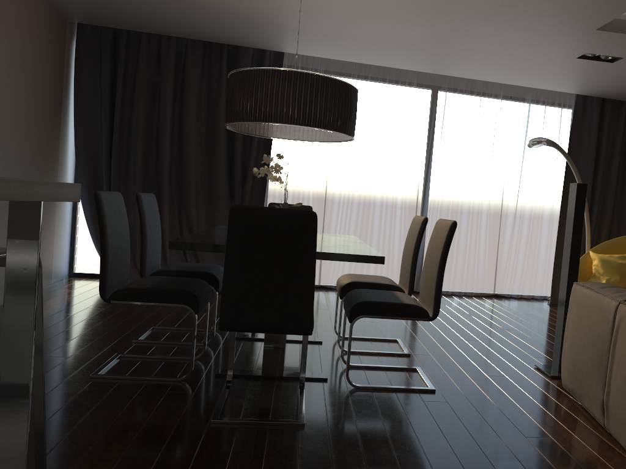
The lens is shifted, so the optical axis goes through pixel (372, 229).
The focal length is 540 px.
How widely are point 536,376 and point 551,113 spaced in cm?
425

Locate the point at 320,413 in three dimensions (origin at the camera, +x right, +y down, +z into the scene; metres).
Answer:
(-0.25, 0.88, 2.57)

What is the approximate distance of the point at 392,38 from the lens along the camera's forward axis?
4768 mm

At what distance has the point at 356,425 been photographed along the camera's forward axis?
246 cm

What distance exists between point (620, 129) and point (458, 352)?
411 centimetres

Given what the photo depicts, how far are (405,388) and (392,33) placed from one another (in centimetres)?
306

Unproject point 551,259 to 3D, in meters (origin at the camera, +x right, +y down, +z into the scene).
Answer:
(2.28, 0.39, 6.86)

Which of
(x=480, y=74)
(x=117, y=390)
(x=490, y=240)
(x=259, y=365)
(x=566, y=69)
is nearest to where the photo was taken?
(x=117, y=390)

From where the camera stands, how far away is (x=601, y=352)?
2651 millimetres

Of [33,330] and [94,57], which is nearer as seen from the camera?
[33,330]

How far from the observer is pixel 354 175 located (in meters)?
6.24

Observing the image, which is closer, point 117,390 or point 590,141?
point 117,390

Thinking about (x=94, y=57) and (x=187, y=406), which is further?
(x=94, y=57)

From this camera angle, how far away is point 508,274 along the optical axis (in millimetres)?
6732

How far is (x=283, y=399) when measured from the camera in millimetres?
2698

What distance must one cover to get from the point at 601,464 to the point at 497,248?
4490 millimetres

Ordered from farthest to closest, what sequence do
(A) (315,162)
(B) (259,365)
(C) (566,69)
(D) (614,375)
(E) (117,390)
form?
(A) (315,162)
(C) (566,69)
(B) (259,365)
(E) (117,390)
(D) (614,375)

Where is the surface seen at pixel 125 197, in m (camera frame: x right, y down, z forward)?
(-2.51, -0.32, 5.46)

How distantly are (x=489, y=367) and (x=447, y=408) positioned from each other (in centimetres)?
91

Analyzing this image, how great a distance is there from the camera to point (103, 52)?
534 centimetres

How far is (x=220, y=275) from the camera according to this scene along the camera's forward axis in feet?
12.0

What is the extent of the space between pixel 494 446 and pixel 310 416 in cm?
84

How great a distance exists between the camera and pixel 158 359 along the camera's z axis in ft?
10.3
